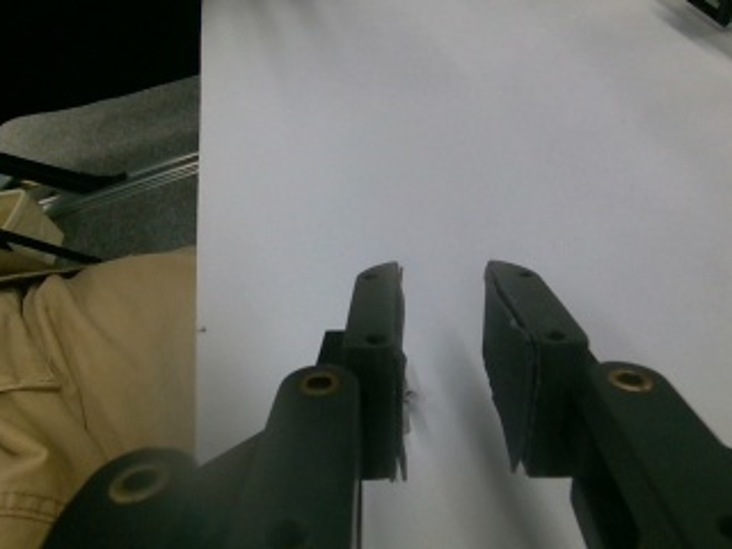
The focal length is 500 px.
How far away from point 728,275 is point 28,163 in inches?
58.29

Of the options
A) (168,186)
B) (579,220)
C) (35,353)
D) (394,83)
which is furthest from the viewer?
(168,186)

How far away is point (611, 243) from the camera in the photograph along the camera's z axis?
0.468 feet

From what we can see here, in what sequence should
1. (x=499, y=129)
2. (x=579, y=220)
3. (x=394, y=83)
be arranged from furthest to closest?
(x=394, y=83)
(x=499, y=129)
(x=579, y=220)

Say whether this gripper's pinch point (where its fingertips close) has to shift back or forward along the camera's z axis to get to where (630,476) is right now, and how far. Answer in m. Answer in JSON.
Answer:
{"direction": "back", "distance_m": 0.060}

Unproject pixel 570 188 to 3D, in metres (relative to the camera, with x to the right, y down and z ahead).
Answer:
(0.067, -0.028, 0.158)

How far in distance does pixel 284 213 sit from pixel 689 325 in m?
0.131

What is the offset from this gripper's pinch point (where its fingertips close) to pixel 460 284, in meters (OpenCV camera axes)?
(0.012, -0.003, 0.035)

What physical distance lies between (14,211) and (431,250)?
1.283 meters

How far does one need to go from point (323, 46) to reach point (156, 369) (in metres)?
0.190

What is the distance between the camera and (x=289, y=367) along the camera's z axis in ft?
0.466

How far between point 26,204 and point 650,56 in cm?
132.6

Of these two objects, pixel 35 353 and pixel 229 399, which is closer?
pixel 229 399

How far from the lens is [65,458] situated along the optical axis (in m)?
0.250

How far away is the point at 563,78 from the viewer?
19.2cm

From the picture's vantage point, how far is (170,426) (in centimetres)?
26.4

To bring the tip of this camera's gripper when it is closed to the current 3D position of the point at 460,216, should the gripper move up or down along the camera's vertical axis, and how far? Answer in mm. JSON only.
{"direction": "up", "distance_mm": 25}

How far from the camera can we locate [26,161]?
4.115 ft

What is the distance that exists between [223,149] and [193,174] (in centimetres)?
117.6

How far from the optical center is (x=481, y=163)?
0.568ft

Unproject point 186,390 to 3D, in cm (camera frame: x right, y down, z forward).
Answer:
(-9.5, 6.1, 27.1)

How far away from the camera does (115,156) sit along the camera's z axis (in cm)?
144.6

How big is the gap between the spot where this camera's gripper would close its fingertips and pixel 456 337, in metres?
0.029

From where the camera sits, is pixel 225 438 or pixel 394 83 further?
pixel 394 83

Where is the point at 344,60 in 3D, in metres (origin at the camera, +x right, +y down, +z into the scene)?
(-0.010, -0.099, 0.231)

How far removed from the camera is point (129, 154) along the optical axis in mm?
1435

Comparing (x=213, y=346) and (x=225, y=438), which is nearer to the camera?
(x=225, y=438)
